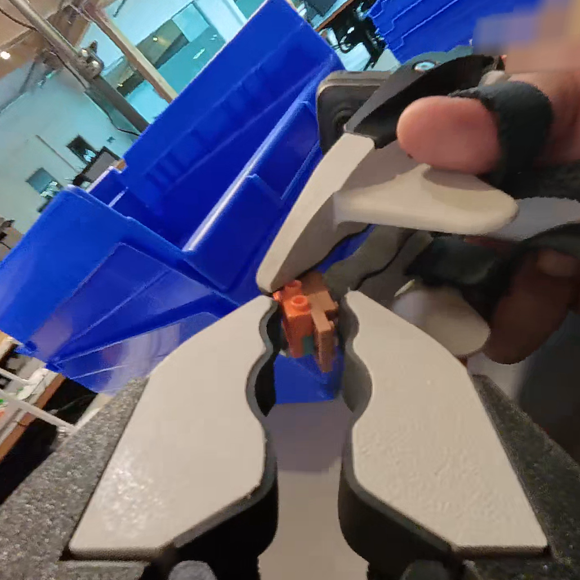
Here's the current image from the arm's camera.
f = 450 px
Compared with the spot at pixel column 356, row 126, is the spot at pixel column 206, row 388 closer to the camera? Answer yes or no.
yes

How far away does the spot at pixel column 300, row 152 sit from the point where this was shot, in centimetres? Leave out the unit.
27.6

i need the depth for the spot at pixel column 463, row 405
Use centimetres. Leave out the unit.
8.3

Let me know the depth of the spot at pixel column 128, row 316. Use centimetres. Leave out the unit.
27.3

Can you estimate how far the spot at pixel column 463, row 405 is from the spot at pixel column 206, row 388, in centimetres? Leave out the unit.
5.0

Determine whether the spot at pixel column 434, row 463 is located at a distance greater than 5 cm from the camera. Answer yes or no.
yes

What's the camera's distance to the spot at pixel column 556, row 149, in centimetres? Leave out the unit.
14.5

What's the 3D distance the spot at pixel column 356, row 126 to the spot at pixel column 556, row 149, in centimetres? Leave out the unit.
6.4

